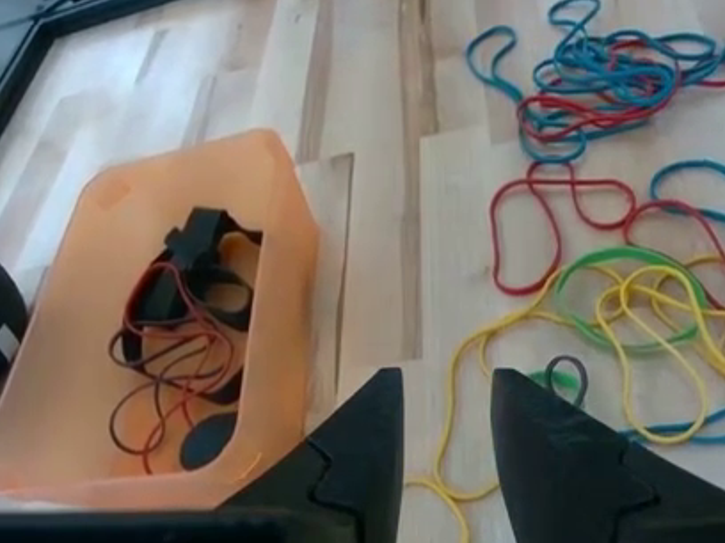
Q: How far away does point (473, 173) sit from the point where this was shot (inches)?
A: 13.2 inches
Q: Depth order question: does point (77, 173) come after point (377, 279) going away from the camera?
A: yes
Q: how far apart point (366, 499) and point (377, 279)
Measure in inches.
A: 10.1 inches
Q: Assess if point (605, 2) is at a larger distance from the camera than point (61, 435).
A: yes
